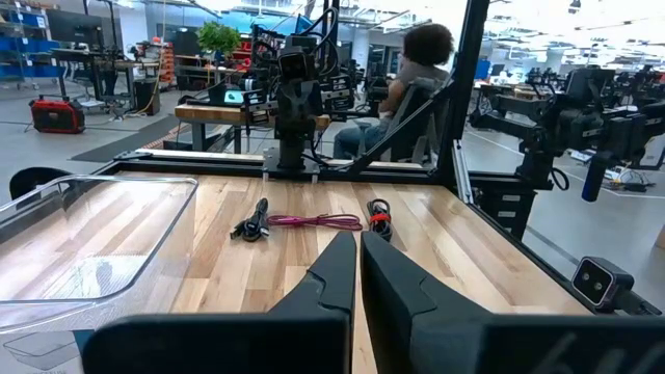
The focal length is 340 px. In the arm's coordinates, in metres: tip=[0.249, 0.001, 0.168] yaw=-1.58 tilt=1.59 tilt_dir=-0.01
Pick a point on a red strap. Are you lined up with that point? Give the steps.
Red strap: pixel (379, 217)
Spot straight below the gripper: below the picture
Offset right in the picture ≈ 0.073 m
Offset up in the picture ≈ 0.396 m
Picture right, in the arm's axes = (cos(yaw), sin(yaw)) = (cos(-1.58), sin(-1.58)) = (-0.009, -1.000)
Picture up, in the arm's axes = (-sin(yaw), cos(yaw)) = (1.000, -0.009)
Move = offset right × picture right + offset up × picture up = 0.073 × (-0.009, -1.000) + 0.396 × (1.000, -0.009) = (0.395, -0.077) m
Target = tip + move = (0.249, 0.001) + (0.395, -0.077) = (0.644, -0.076) m
Length of the move = √(0.395² + (-0.077)²) = 0.402 m
Lined up (within 0.02 m)? 0.402 ≥ 0.02, so no
